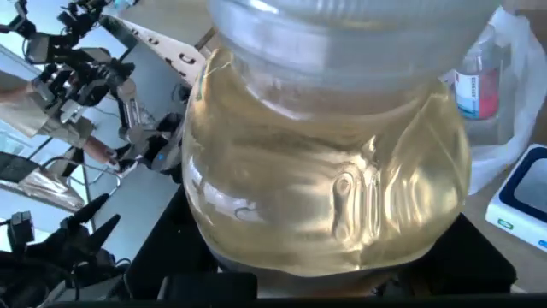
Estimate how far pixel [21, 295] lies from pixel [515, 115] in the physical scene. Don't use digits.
eight hundred thirty-six millimetres
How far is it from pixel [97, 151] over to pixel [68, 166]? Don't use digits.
four hundred ninety-three millimetres
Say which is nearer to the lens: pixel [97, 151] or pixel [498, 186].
pixel [498, 186]
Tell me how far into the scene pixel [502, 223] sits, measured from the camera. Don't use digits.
three hundred fifty-nine millimetres
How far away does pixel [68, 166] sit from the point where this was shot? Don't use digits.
three thousand five hundred forty-one millimetres
